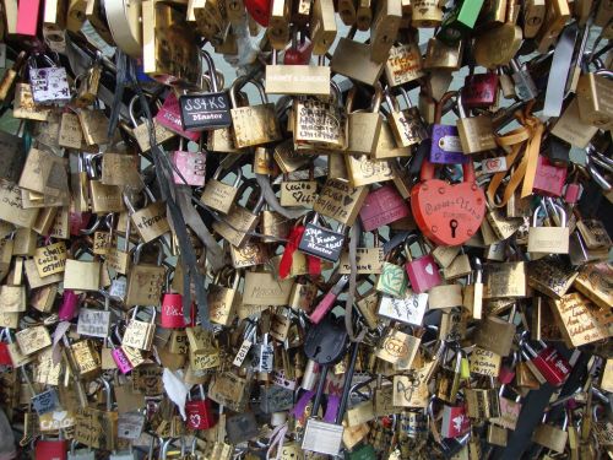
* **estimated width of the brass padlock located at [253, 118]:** 3.8cm
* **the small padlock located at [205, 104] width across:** 4.2cm
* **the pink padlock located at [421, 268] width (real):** 2.8cm
